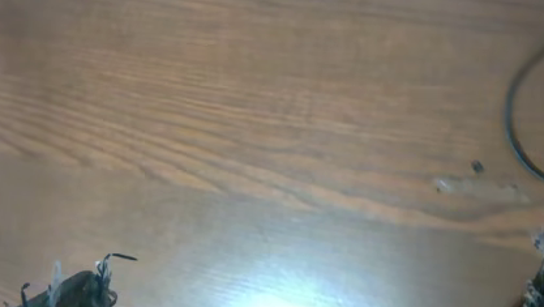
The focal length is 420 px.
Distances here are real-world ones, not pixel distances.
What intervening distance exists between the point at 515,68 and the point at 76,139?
1.554 ft

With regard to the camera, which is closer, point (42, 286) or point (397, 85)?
point (397, 85)

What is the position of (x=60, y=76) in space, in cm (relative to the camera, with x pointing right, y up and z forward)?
(-25.1, 9.2, 52.5)

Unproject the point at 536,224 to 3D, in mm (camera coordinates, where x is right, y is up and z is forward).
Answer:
(231, -62, 349)

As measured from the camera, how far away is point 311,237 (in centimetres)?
41.3

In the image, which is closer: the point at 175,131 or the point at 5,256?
the point at 175,131

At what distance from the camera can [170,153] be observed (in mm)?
470

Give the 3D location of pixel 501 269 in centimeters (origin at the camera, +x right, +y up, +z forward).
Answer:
(20.2, -10.2, 35.6)

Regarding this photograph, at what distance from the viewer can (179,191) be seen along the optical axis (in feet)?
1.518

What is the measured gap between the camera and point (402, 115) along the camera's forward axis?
393 millimetres

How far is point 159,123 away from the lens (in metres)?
0.476

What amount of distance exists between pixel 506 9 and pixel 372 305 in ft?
0.985

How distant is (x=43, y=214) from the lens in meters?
0.518

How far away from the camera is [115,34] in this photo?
1.654 feet

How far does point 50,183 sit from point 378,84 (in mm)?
394

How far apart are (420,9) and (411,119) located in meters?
0.107

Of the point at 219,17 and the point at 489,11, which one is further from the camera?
the point at 219,17

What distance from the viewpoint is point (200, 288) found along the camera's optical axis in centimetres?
44.7

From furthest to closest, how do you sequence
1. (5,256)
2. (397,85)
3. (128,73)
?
1. (5,256)
2. (128,73)
3. (397,85)

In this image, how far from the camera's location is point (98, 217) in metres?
0.493

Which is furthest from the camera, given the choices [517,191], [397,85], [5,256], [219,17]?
[5,256]

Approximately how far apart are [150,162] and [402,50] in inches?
11.44

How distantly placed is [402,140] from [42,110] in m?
0.423
